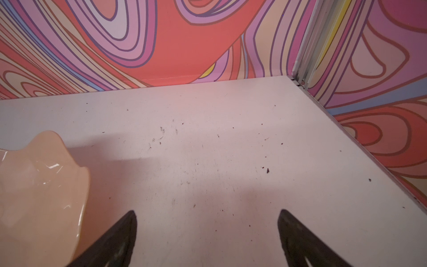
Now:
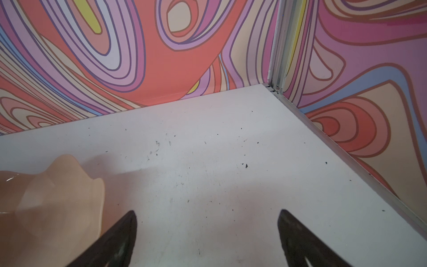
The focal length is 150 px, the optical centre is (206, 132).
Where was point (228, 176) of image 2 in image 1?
[244, 181]
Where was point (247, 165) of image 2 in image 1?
[268, 170]
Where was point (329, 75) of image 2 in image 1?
[380, 72]
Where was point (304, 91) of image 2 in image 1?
[338, 89]
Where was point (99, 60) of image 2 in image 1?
[103, 26]
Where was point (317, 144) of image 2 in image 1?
[356, 155]
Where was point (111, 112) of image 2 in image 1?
[113, 88]
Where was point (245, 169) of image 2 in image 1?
[266, 175]
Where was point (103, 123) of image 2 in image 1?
[103, 100]
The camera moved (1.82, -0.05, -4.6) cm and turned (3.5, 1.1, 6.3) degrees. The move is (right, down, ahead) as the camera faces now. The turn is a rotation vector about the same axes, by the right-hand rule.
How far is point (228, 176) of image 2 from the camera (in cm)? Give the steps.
Same point in image 1: (244, 181)
Lens distortion: small
Without the rotation = (244, 181) rotated by (-3.5, -1.1, -6.3) degrees = (247, 187)
Shift in x = 247 − 228 = 19 px
Pixels from centre = 247 − 206 = 41 px
Depth = (focal length × move right − pixels from centre × move ahead) ÷ shift = (150 × 1.82 − 41 × (-4.6)) ÷ 19 = (273 − (-188.6)) ÷ 19 = 461.6 ÷ 19 = 24.3 cm
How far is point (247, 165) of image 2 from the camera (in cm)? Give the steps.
Same point in image 1: (268, 170)
Lens distortion: small
Without the rotation = (268, 170) rotated by (-3.5, -1.1, -6.3) degrees = (270, 173)
Shift in x = 270 − 247 = 23 px
Pixels from centre = 270 − 206 = 64 px
Depth = (focal length × move right − pixels from centre × move ahead) ÷ shift = (150 × 1.82 − 64 × (-4.6)) ÷ 23 = (273 − (-294.4)) ÷ 23 = 567.4 ÷ 23 = 24.7 cm
